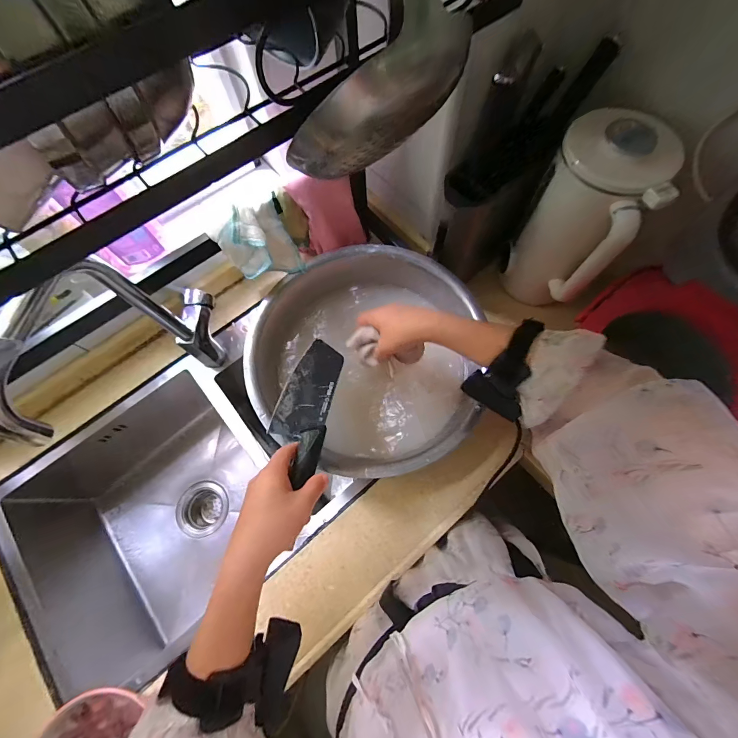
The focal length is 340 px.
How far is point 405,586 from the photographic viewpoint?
0.420m

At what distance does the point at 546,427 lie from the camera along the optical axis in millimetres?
417

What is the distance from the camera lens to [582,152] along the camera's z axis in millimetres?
415

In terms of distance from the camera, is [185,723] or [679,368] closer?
[185,723]

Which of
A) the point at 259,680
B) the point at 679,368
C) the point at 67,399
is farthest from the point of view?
the point at 67,399

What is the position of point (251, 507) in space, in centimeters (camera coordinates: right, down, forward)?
(-11.1, 13.1, 31.6)

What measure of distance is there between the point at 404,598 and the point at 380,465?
6.07 inches

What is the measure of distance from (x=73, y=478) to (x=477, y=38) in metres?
1.102

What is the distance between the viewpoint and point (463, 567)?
416 mm

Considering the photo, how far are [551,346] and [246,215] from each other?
1.371 ft

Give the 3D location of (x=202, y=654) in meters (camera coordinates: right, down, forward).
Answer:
(-0.129, 0.222, 0.260)

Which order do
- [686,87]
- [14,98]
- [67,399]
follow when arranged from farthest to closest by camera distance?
[67,399], [686,87], [14,98]

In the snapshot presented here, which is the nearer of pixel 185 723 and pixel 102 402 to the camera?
pixel 185 723

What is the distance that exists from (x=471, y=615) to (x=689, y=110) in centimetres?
65.9

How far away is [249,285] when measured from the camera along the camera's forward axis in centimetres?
66.5

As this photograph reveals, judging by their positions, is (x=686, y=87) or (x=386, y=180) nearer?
(x=686, y=87)

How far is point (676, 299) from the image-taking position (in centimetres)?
46.9

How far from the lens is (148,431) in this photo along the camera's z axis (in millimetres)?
839

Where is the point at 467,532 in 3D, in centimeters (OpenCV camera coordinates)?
(14.3, 23.7, 48.7)

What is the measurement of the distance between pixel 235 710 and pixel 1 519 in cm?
57.9

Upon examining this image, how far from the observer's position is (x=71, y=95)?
13.2 cm

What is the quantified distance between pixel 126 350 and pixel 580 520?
751 mm

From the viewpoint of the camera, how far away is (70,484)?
2.508 feet
